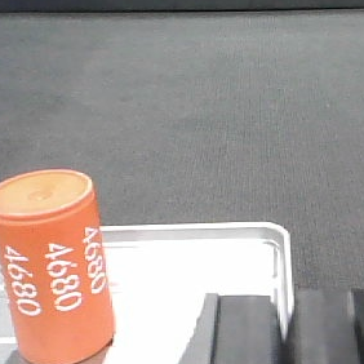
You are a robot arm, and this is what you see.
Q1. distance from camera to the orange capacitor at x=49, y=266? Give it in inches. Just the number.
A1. 10.8

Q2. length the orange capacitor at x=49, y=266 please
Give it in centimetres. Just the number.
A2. 9.1

